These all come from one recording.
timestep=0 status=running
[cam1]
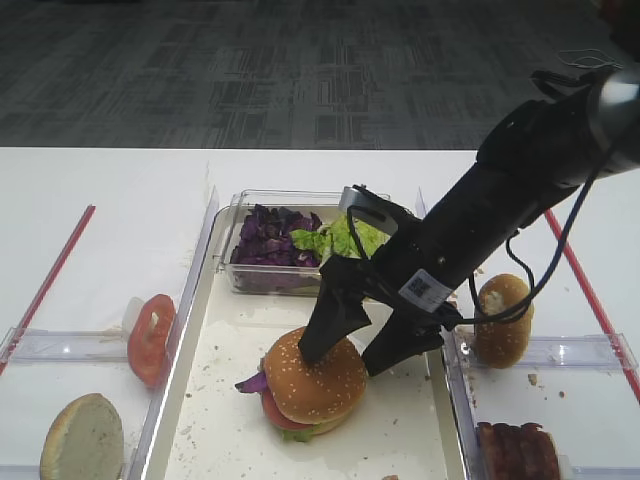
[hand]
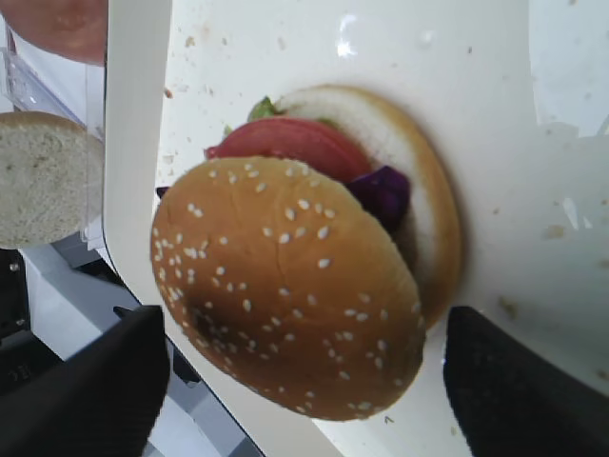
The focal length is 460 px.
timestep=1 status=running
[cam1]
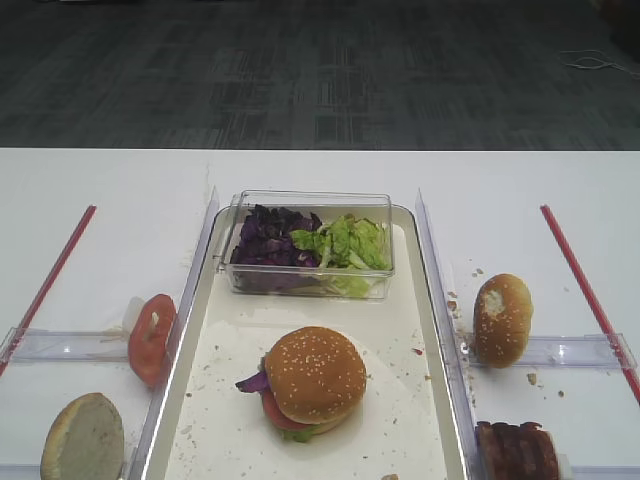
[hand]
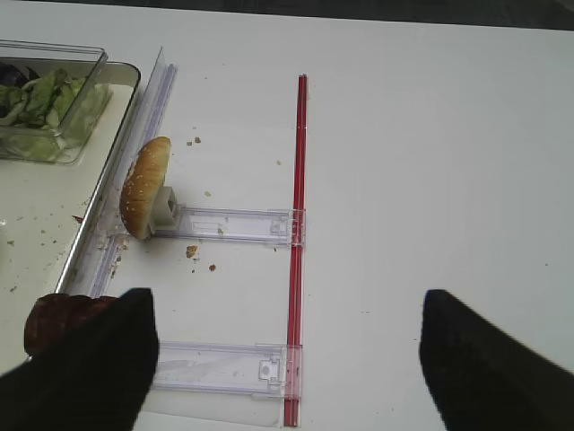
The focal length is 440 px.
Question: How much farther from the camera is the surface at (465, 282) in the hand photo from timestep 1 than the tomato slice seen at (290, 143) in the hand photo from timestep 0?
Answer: 254 mm

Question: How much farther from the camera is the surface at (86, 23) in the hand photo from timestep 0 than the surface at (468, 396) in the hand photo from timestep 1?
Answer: 114 mm

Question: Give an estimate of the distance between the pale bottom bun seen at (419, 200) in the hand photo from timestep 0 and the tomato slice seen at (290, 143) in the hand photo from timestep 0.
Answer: 39 mm

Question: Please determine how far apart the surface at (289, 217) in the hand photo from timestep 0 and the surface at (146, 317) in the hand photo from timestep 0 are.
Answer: 40 mm

